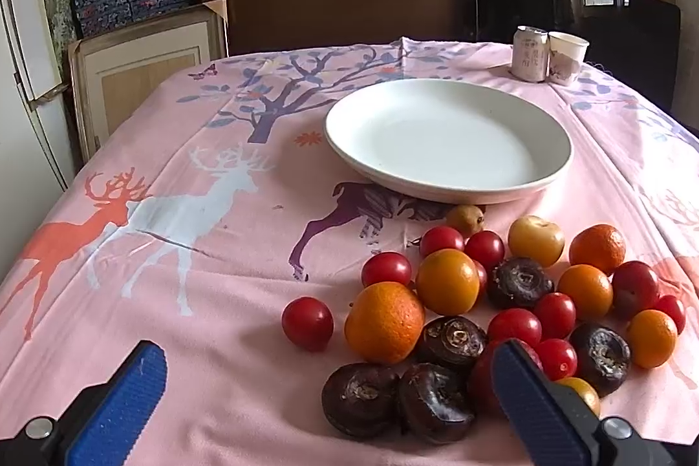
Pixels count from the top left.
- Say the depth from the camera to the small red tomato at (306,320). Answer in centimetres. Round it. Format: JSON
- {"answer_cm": 22}
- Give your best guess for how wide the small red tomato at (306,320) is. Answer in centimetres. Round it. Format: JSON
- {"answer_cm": 3}
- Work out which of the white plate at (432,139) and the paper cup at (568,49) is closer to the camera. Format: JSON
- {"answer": "white plate"}
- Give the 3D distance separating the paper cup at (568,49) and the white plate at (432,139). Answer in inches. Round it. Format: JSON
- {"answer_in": 15}
